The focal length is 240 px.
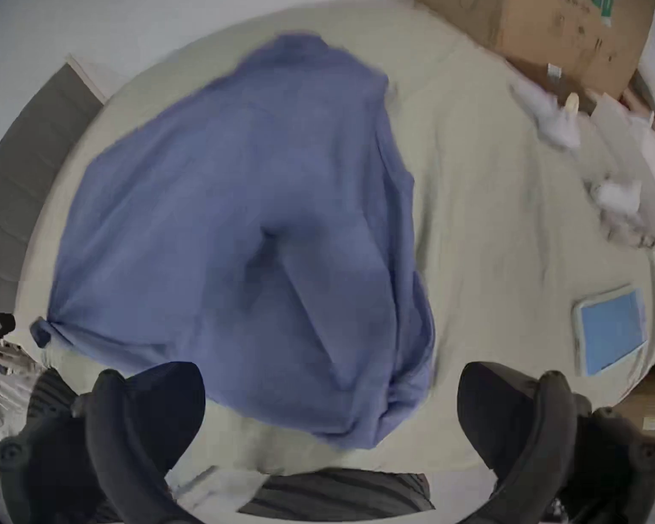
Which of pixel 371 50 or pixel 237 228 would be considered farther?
pixel 371 50

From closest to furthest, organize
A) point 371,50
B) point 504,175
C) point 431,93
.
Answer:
point 504,175 → point 431,93 → point 371,50

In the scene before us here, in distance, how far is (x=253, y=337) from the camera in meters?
0.199

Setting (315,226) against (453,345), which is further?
(315,226)

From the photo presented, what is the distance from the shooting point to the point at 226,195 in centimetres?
23.5

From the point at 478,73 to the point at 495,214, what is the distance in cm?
28.1

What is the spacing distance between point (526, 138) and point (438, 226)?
198mm

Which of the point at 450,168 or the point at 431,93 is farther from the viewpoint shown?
the point at 431,93

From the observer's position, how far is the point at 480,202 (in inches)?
7.67

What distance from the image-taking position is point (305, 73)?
0.924 ft

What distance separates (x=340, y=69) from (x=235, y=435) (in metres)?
0.455

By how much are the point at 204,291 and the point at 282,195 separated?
0.121 meters

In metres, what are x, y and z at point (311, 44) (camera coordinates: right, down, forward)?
(-0.030, -0.386, 0.315)

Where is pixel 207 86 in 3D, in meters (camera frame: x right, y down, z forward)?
(-0.231, -0.334, 0.346)

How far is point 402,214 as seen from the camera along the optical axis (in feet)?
0.655

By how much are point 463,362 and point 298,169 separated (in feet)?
0.751

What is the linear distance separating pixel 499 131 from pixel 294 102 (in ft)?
0.850

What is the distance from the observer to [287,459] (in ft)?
0.513

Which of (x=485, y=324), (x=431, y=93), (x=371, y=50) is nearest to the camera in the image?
(x=485, y=324)

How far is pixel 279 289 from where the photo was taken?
206 mm

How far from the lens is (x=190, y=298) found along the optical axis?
0.703ft

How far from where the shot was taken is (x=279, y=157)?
23.8 cm

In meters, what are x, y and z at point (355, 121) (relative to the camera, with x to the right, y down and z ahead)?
(0.031, -0.155, 0.238)
